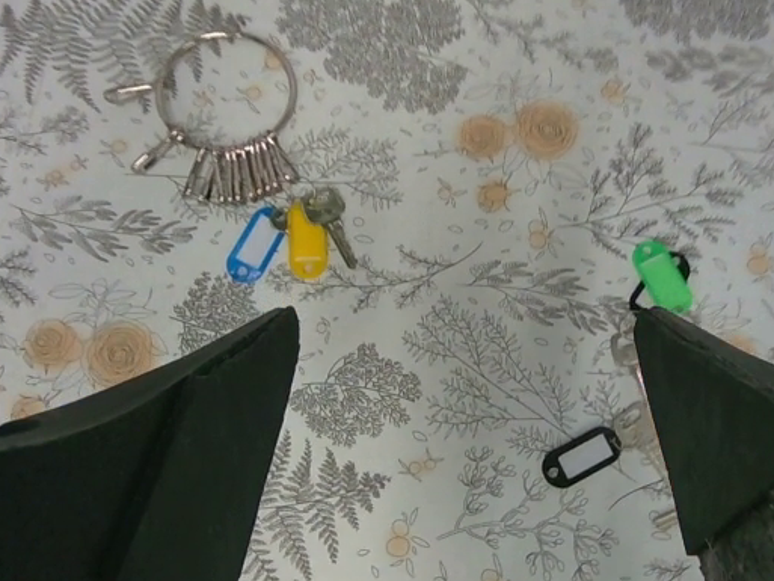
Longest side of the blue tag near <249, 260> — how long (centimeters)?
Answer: 4.1
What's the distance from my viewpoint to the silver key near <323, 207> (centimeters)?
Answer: 35.8
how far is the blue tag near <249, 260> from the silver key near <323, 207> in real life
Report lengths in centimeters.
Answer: 5.4
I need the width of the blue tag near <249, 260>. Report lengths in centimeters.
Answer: 2.3
